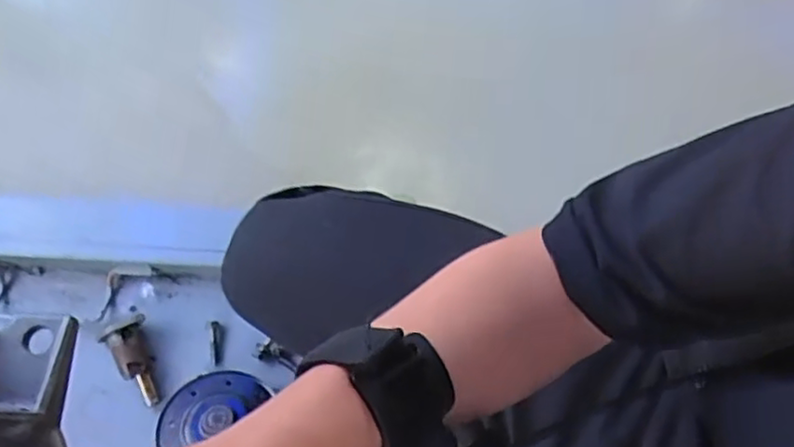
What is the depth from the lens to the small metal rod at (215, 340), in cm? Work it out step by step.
Edge pixels: (215, 320), (215, 366)
Real size across the view ≈ 4.7 cm
Size in the image = 366 - 320 = 46 px
Focal length ≈ 670 px
Depth = focal length × real size / size in the image = 670 × 4.7 / 46 = 68.5 cm
